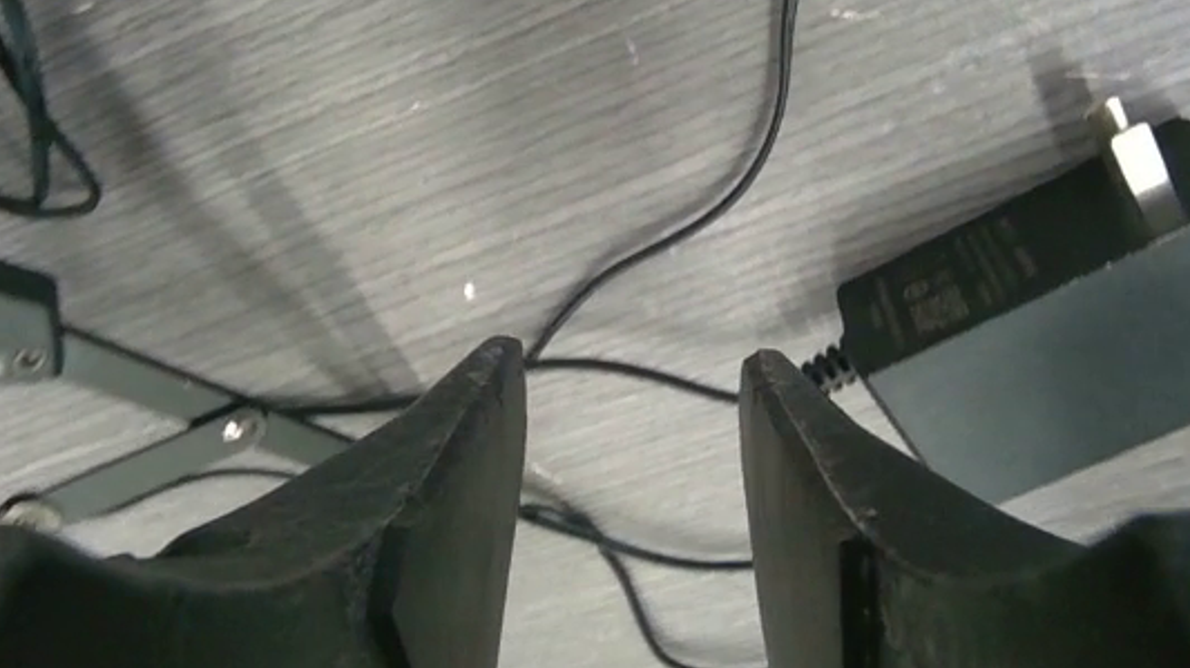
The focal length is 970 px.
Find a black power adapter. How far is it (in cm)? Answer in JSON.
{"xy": [1090, 318], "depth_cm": 16.6}
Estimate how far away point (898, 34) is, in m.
0.176
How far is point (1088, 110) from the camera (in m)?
0.170
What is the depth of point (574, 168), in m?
0.191
